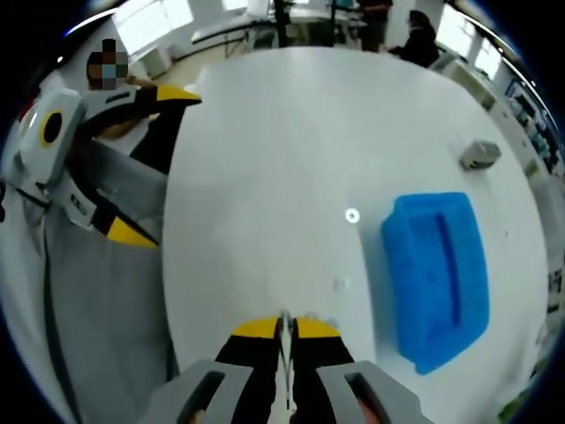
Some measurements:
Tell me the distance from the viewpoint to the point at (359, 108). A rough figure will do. Approx. 26 centimetres
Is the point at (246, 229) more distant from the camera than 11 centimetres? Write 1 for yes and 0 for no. 1
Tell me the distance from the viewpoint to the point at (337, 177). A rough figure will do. Approx. 21 centimetres
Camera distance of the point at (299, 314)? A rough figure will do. Approx. 17 centimetres
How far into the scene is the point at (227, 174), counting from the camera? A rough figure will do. Approx. 22 centimetres
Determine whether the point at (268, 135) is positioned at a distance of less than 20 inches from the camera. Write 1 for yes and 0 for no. 1
